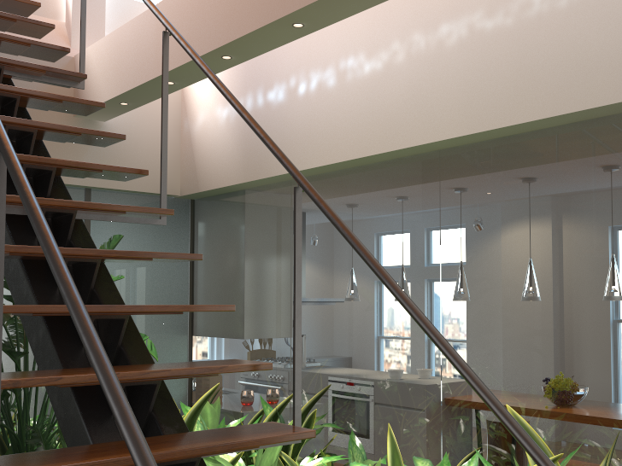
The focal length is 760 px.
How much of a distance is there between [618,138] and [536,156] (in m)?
0.38

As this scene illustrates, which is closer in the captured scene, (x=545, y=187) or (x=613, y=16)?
(x=613, y=16)

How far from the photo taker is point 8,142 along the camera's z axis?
162 cm

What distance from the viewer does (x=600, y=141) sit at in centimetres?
299

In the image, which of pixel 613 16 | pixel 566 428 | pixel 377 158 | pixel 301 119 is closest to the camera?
pixel 613 16

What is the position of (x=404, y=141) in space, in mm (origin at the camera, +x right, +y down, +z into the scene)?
(453, -443, 3655)

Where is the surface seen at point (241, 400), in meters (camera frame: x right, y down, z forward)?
(-0.45, 1.08, 4.89)

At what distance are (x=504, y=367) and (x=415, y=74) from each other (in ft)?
4.71

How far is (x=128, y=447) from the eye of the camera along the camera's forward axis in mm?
1075

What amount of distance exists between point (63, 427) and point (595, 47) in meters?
2.29

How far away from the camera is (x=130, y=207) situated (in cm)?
258

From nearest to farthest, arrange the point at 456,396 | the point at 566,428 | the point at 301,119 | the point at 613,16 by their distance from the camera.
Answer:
1. the point at 613,16
2. the point at 566,428
3. the point at 456,396
4. the point at 301,119

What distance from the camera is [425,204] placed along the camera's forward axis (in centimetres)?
372

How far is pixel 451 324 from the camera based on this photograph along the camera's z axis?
3539 millimetres

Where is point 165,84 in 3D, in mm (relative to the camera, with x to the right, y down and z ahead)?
(-526, -540, 2802)

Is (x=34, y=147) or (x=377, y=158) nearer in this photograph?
(x=34, y=147)

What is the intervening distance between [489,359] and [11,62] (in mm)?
2382

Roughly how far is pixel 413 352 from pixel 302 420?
69 cm

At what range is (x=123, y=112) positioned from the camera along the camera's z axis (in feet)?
15.8

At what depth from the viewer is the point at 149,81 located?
414 centimetres

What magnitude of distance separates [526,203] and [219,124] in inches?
95.0

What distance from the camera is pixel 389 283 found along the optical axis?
1.81m
